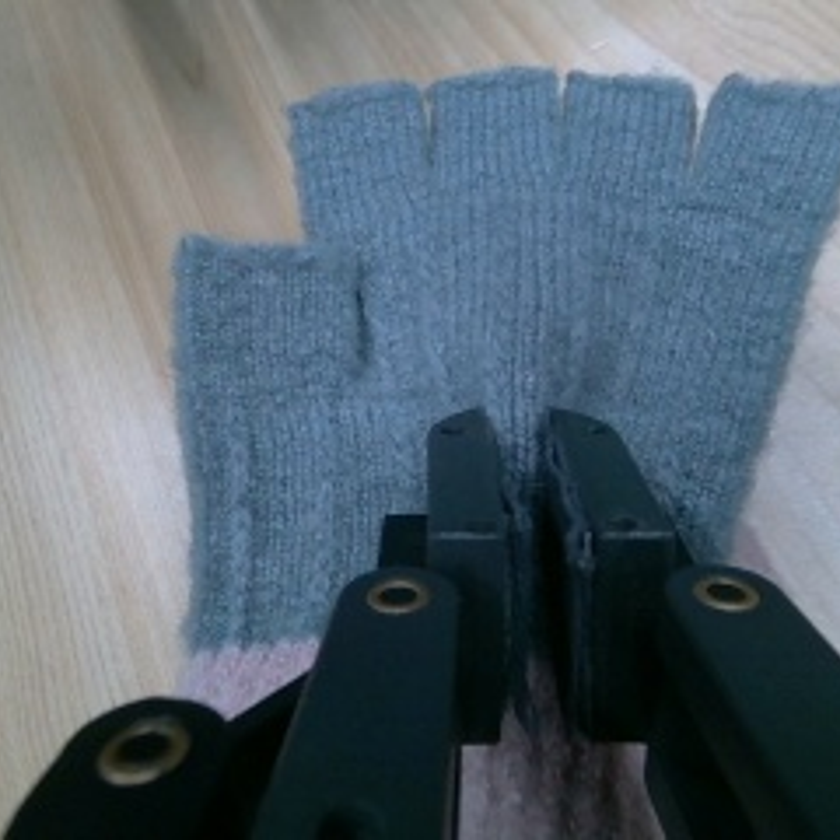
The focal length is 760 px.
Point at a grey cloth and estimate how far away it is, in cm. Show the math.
Position in the image: (554, 260)
Opposite edges: (181, 368), (789, 338)
Size in pixels = √((789 − 181)² + (368 − 338)²) = 609 px
Real size ≈ 9.4 cm
Distance = focal length × real size ÷ size in pixels = 760 × 9.4 ÷ 609 = 11.7 cm
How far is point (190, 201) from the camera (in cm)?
21.6
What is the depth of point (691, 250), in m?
0.119
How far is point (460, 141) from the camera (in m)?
0.122
